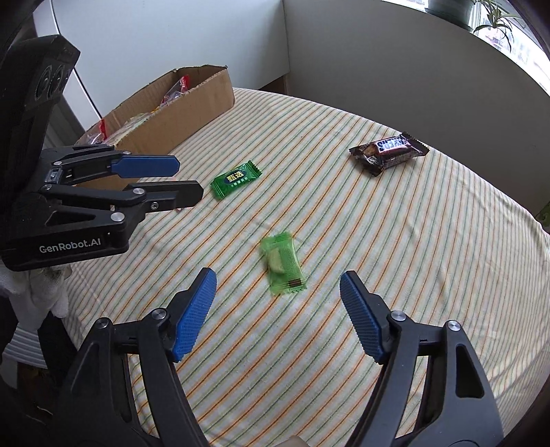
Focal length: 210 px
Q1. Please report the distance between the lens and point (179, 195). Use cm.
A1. 12.7 centimetres, roughly.

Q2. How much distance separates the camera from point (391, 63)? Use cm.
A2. Close to 41.8 centimetres.

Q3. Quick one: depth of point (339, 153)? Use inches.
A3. 8.1 inches.

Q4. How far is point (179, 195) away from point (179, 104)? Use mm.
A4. Around 154 millimetres.

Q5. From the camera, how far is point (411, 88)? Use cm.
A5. About 43.6 centimetres from the camera.

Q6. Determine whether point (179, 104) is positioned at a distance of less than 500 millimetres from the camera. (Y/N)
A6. Y

